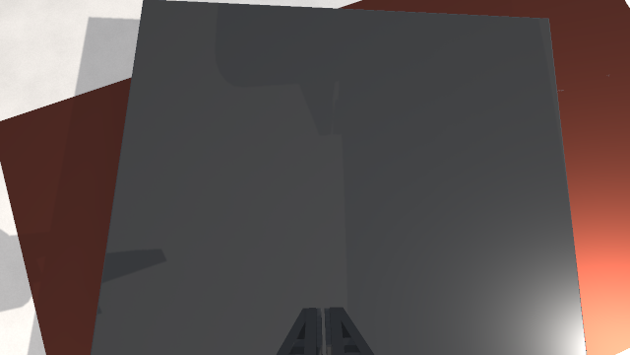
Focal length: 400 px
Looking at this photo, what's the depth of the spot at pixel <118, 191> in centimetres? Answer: 18.4 cm.
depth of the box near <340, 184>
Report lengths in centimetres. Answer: 18.8 cm.
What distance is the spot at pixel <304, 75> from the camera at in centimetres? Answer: 20.0 cm.
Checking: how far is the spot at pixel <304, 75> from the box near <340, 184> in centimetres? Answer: 5.8 cm.
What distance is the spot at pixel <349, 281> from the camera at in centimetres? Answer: 17.8 cm.
